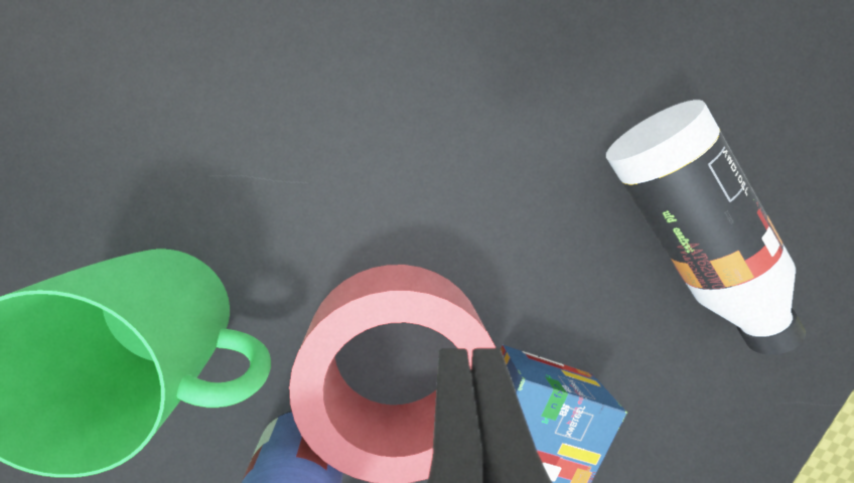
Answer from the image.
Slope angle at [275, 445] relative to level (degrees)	90
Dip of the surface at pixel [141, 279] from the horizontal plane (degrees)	88
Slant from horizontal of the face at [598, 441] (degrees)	0
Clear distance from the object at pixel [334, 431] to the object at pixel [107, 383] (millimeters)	11
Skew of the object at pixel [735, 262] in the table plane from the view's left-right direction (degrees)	53
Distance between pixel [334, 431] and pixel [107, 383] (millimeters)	121
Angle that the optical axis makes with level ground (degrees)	77
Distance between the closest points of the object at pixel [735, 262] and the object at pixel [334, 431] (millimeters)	107
